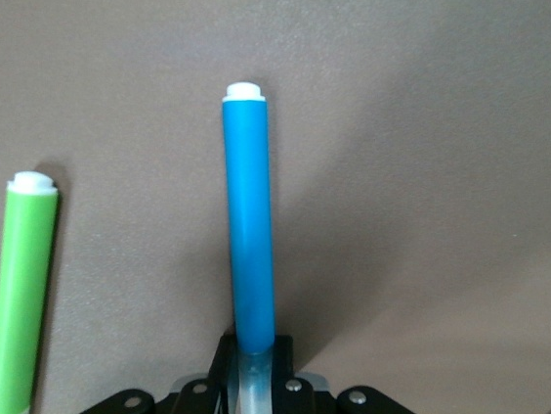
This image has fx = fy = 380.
pixel (x=267, y=347) camera distance ... 0.14 m.
Euclidean pixel (x=475, y=56)–pixel (x=30, y=4) ... 0.16 m.
pixel (x=344, y=188)–pixel (x=95, y=104) distance ... 0.10 m.
3D dist pixel (x=315, y=205) to pixel (x=267, y=347) ... 0.06 m.
camera depth of pixel (x=95, y=104) ... 0.14 m.
camera range to pixel (x=304, y=343) ... 0.15 m.
